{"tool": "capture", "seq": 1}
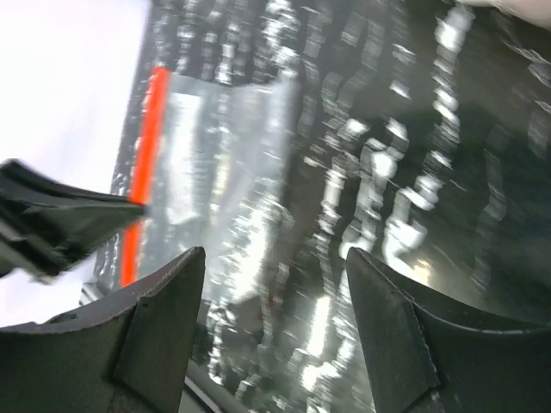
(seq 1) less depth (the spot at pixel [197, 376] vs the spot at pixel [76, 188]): spot at pixel [76, 188]
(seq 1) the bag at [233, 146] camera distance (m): 0.431
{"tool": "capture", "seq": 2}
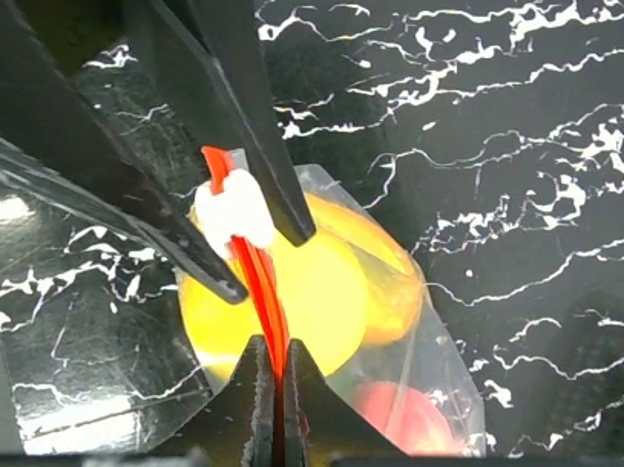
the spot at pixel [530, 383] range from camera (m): 0.397
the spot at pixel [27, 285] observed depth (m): 0.330
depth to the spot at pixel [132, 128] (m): 0.362
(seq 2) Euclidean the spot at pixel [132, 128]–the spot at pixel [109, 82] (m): 0.032
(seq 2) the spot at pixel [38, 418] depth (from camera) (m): 0.319
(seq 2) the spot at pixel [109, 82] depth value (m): 0.364
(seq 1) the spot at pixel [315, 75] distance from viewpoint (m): 0.344
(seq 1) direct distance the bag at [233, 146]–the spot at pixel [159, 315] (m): 0.357
